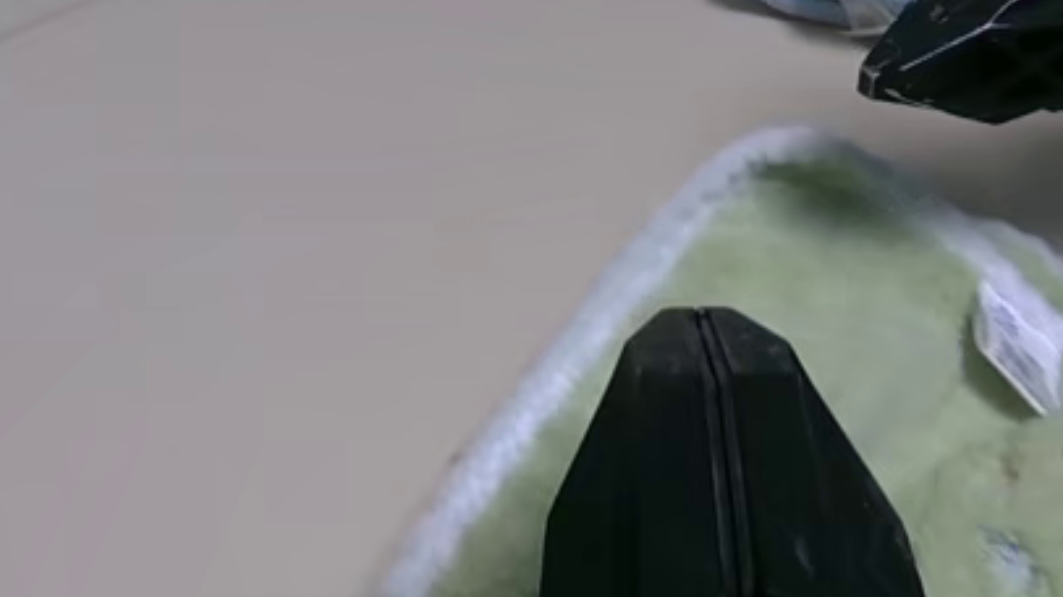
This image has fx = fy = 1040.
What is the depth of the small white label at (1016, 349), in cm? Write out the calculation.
Physical size ≈ 2.4 cm
Opposite edges: (977, 309), (1058, 391)
Size in pixels = sqrt((1058 - 977)^2 + (391 - 309)^2) = 115 px
Distance = focal length * physical size / size in pixels = 1040 * 2.4 / 115 = 21.7 cm
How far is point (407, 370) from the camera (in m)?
0.254
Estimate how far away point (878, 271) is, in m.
0.243
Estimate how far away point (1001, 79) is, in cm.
20.6
